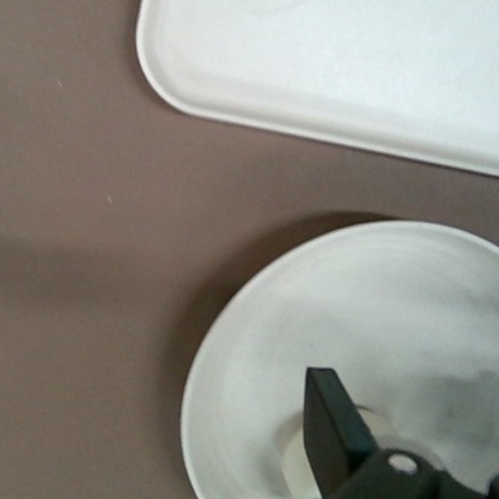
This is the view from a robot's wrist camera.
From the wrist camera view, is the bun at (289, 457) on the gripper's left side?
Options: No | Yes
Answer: No
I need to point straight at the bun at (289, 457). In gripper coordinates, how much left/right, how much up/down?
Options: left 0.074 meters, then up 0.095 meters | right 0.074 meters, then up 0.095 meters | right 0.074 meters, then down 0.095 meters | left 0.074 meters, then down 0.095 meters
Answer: right 0.074 meters, then down 0.095 meters
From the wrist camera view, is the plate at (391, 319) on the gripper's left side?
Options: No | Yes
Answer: No
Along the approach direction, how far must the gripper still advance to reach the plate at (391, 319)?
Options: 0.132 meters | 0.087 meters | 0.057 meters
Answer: 0.132 meters
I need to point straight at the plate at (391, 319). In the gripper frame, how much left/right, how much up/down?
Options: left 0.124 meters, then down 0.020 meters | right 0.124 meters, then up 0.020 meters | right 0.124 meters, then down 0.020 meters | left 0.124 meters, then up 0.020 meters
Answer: right 0.124 meters, then down 0.020 meters
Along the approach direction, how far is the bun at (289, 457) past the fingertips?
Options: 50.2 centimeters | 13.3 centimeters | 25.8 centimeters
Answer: 13.3 centimeters
